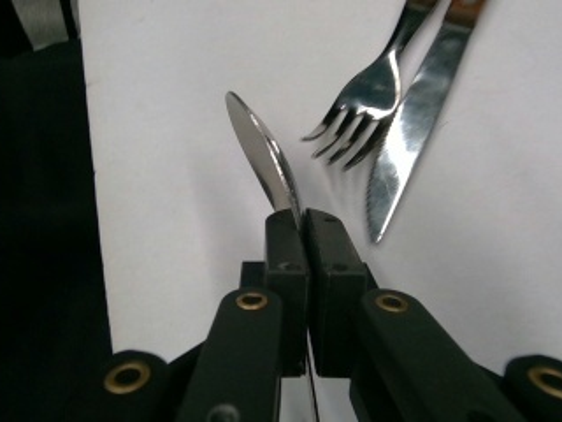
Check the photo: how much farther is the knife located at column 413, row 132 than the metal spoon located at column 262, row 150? 0.032 m
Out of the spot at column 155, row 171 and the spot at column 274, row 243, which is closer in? the spot at column 274, row 243
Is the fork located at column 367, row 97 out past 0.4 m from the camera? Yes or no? no
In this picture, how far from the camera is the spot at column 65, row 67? 0.270 m
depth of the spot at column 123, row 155 0.154 m
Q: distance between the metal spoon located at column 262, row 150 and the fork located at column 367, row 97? 0.064 m
